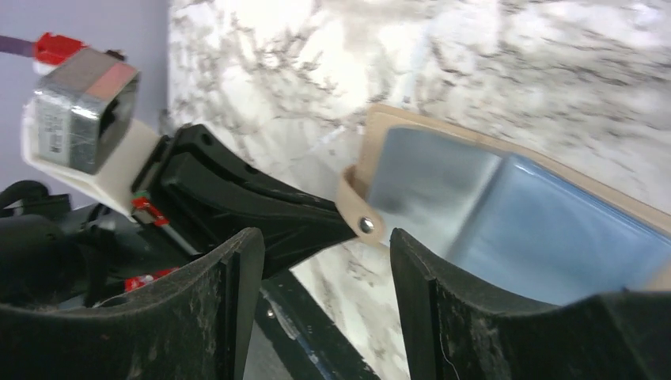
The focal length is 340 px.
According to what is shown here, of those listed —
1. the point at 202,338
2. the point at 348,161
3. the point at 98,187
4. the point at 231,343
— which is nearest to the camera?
the point at 202,338

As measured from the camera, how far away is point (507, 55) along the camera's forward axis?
168mm

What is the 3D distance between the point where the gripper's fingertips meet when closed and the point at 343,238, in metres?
0.079

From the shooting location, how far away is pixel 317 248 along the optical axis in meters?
0.229

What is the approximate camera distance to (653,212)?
0.441 ft

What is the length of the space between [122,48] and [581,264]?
690 millimetres

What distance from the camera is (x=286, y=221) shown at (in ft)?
0.676

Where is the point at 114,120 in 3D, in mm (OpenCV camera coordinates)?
(-99, -32, 150)

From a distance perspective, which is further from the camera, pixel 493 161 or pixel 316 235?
pixel 316 235

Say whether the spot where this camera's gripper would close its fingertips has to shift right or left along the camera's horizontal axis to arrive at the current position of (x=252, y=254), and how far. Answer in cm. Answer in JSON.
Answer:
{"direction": "left", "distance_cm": 2.7}

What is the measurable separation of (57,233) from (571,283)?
26.5 centimetres

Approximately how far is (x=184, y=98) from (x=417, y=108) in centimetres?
45.3

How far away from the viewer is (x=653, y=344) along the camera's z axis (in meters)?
0.030

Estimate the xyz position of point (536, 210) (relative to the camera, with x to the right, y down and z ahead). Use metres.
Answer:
(0.092, 0.008, 0.159)

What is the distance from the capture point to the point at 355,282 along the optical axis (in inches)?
11.17

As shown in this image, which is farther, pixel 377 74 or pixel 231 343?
pixel 377 74

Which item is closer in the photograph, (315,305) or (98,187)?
(98,187)

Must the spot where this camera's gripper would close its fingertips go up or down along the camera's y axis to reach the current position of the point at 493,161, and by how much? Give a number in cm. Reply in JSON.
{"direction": "up", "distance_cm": 3.4}

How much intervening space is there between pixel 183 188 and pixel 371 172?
0.100 m

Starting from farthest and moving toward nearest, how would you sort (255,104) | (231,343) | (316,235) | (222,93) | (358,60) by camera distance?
(222,93), (255,104), (358,60), (316,235), (231,343)

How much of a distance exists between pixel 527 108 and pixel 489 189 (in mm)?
43

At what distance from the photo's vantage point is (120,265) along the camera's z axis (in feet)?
0.683

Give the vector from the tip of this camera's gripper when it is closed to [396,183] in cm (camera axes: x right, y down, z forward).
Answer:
(3.9, -2.4, 4.5)

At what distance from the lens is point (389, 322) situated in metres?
0.260

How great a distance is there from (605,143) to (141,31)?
669 millimetres

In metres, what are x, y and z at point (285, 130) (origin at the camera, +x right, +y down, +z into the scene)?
(-0.050, -0.060, 0.332)

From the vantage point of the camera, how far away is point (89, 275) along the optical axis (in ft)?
0.649
